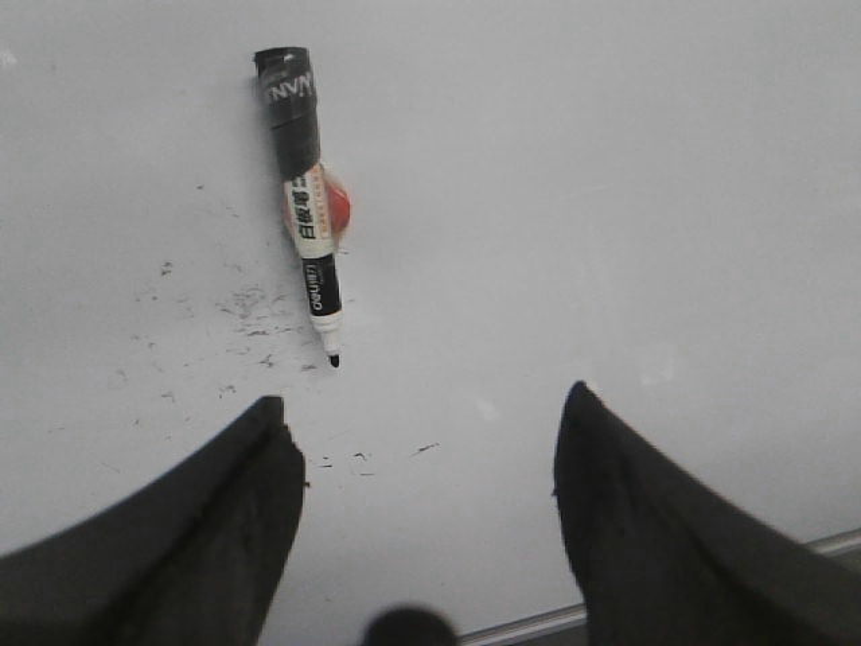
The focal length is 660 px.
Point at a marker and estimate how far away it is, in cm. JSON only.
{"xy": [285, 74], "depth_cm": 24.6}
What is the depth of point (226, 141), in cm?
28.0
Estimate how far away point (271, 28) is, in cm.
26.4
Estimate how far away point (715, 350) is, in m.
0.362
